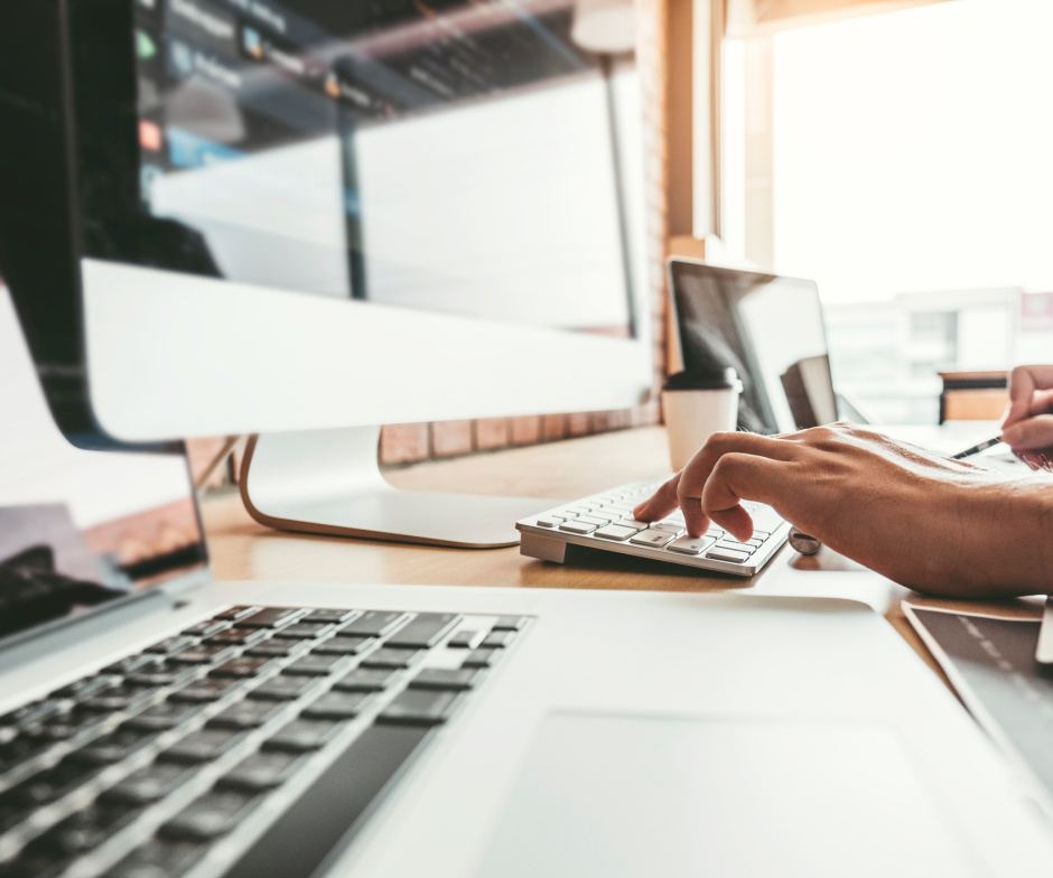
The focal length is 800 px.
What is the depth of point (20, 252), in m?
0.332
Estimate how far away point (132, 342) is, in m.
0.327
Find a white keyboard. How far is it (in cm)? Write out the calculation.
Position in the image: (650, 536)
Edge pixels: (515, 523), (782, 543)
Apparent size = sqrt((782 - 515)**2 + (543 - 523)**2) = 268 px
Real size ~ 15.0 cm
Depth = focal length * real size / apparent size = 800 * 15.0 / 268 = 44.8 cm
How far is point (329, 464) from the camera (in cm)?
61.6
